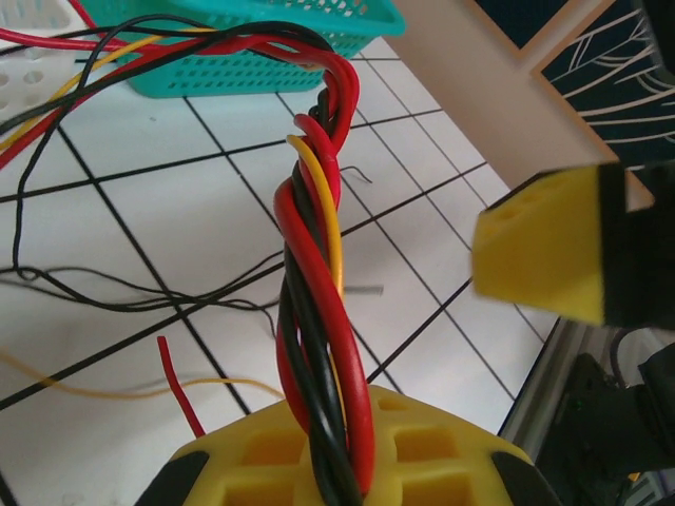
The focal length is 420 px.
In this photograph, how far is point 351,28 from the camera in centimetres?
31.6

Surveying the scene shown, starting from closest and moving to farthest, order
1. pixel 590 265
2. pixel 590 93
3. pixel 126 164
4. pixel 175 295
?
pixel 590 265 < pixel 175 295 < pixel 126 164 < pixel 590 93

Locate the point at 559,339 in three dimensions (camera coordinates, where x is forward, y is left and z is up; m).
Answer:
(0.443, -0.239, -0.090)

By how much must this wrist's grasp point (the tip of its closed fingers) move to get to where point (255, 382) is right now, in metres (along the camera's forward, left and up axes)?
(0.147, 0.047, -0.039)

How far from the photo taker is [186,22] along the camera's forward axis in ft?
0.744

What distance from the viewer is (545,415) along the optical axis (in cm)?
36.4

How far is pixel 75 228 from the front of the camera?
0.231 m

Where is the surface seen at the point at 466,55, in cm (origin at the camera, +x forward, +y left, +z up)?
(61.8, -19.6, 29.8)

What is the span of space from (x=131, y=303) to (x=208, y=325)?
0.043 metres

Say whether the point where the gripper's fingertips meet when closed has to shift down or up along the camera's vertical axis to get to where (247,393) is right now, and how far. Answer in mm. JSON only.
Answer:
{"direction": "down", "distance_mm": 44}

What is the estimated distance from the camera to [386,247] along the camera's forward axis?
36.8cm

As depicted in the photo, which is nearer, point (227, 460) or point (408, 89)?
point (227, 460)

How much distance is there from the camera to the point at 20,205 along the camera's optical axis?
220mm

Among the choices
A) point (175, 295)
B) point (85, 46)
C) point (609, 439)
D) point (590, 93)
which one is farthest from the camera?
point (590, 93)

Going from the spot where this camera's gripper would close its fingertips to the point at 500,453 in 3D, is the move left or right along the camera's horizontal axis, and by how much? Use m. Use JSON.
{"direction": "right", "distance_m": 0.024}

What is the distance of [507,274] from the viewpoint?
0.433 ft

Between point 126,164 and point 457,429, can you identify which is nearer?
point 457,429

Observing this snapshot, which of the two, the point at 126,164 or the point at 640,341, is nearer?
the point at 126,164

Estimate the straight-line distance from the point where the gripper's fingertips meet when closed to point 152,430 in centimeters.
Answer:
14.8

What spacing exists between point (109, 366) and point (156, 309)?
0.039m

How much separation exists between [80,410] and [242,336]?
89 mm

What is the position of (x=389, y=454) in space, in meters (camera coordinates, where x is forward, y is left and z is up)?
(0.065, -0.009, -0.031)

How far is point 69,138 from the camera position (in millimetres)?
257

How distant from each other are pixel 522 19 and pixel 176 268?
572 millimetres

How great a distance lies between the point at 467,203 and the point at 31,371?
0.440m

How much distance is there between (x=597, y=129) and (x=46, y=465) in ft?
2.157

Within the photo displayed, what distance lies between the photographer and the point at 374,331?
1.017 feet
